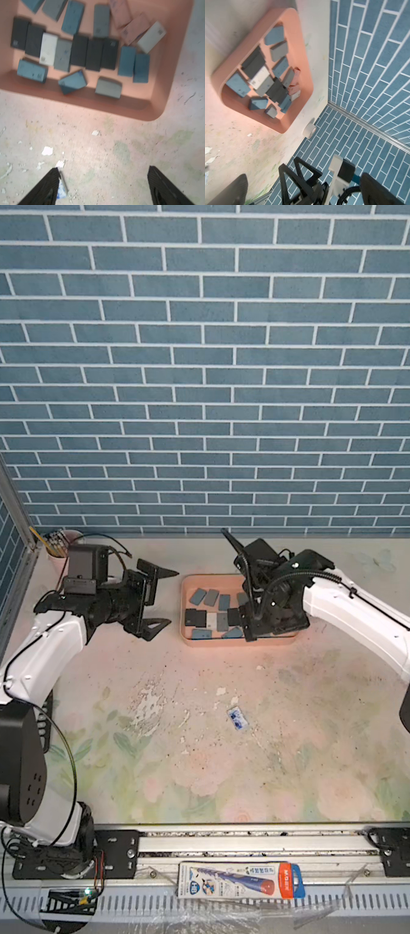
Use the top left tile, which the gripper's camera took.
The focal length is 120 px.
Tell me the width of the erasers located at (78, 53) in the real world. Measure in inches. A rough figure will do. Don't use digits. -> one inch
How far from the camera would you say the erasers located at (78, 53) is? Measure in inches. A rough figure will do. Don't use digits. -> eight inches
